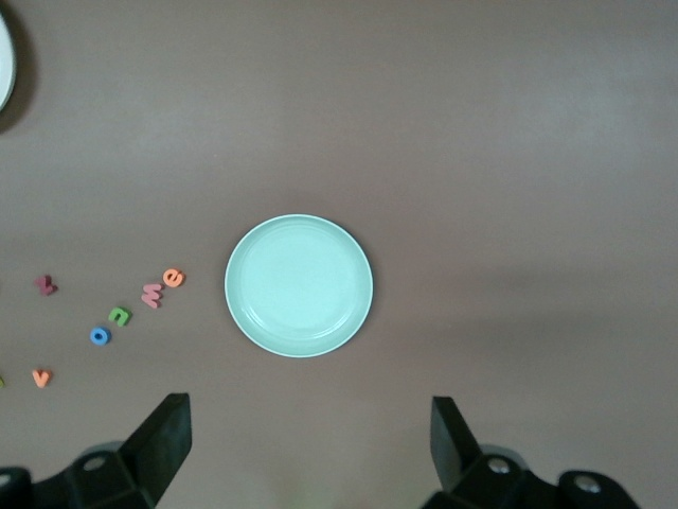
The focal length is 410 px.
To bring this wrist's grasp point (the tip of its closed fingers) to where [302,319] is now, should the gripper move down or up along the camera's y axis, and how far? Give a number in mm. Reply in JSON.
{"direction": "down", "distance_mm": 30}

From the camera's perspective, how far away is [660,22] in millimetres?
513

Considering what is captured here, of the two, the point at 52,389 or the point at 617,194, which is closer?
the point at 617,194

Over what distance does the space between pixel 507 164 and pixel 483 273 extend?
15.0 cm

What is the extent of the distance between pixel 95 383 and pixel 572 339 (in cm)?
70.7

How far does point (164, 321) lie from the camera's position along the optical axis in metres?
0.590

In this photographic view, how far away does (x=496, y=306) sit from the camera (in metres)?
0.582

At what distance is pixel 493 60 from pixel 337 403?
519 mm

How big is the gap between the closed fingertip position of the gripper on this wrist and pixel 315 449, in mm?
520

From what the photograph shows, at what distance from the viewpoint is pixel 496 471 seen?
101 mm

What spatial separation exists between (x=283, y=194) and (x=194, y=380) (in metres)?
0.306

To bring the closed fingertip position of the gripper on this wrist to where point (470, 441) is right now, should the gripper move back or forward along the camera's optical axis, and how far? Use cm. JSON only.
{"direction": "back", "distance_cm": 4.7}

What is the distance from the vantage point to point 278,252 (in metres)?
0.563

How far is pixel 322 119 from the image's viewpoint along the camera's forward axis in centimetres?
53.7

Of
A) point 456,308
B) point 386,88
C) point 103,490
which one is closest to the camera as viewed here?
point 103,490

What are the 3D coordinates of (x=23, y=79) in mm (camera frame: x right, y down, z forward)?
(-415, -231, 531)

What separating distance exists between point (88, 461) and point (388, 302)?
0.493m

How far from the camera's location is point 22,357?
1.975 ft

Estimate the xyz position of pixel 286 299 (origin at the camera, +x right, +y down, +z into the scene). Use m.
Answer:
(-0.077, 0.061, 0.577)

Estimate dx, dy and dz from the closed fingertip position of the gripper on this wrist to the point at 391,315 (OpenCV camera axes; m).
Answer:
(0.082, 0.025, 0.422)

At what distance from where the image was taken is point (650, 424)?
61.3 centimetres

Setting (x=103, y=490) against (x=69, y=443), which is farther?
(x=69, y=443)

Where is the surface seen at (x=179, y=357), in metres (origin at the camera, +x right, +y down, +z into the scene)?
(-0.238, 0.149, 0.600)

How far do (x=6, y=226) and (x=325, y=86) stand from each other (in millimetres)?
482

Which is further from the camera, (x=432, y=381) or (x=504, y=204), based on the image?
(x=432, y=381)

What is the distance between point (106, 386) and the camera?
0.610 meters

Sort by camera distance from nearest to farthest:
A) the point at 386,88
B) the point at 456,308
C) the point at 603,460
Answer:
the point at 386,88
the point at 456,308
the point at 603,460
